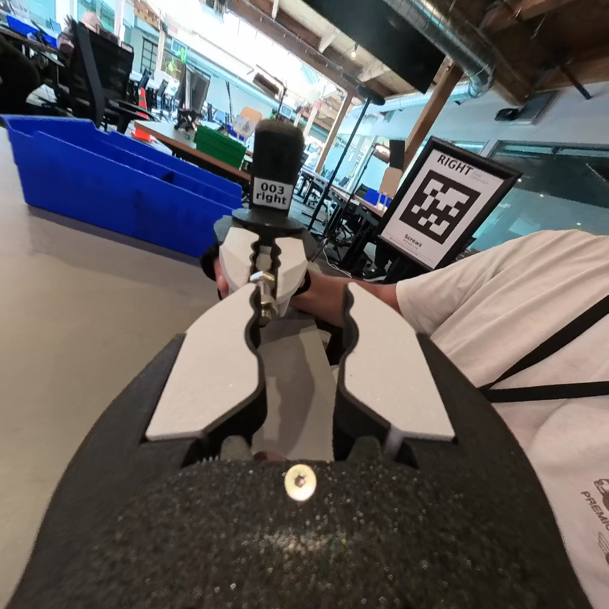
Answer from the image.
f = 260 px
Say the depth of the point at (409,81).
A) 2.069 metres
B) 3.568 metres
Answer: B
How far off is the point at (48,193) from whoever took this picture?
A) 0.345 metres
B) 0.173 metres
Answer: A
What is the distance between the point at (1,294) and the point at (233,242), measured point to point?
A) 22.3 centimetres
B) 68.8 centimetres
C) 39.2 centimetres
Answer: A
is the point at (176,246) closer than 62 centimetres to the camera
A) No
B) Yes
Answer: B
